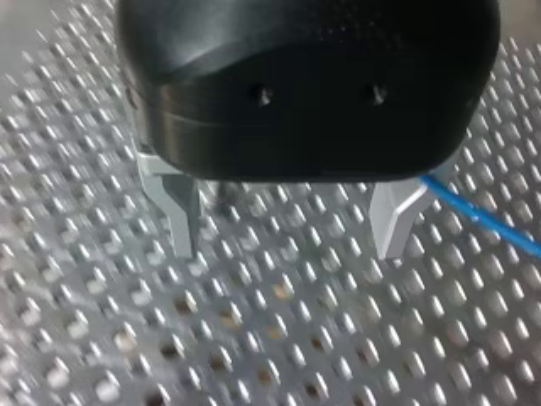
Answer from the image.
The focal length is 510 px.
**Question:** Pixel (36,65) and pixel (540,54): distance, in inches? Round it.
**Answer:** 13 inches

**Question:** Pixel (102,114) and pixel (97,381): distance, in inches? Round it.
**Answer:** 6 inches

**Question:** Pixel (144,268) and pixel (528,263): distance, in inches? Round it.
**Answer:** 7 inches

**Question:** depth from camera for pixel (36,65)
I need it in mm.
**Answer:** 286 millimeters

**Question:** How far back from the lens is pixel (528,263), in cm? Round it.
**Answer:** 26 centimeters

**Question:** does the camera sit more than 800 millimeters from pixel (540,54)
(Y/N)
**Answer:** N

